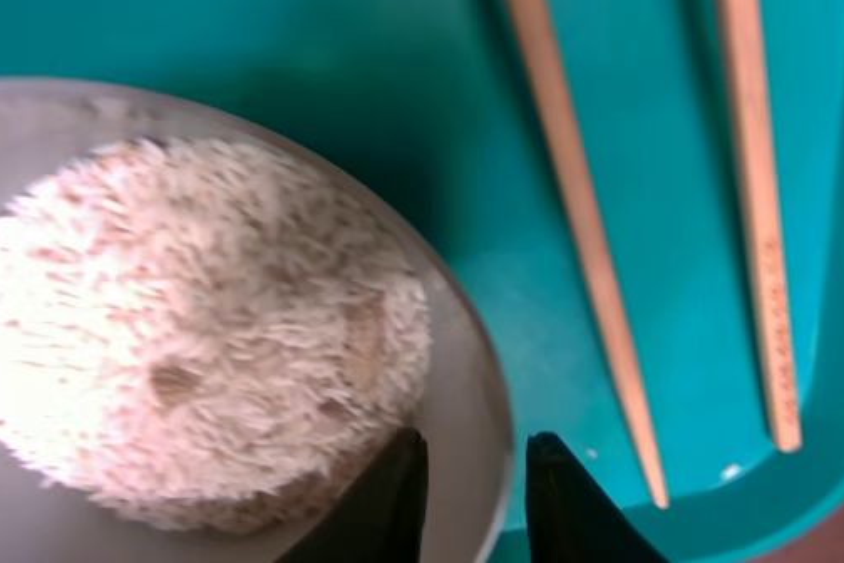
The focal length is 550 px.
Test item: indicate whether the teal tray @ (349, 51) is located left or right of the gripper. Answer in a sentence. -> From the hand's current position, the teal tray @ (349, 51) is to the left.
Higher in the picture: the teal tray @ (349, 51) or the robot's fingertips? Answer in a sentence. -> The teal tray @ (349, 51) is higher in the picture.
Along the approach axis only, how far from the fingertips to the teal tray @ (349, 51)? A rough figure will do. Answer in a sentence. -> The forward offset of the teal tray @ (349, 51) from the gripper's fingertips along the tool axis is 0.05 metres.
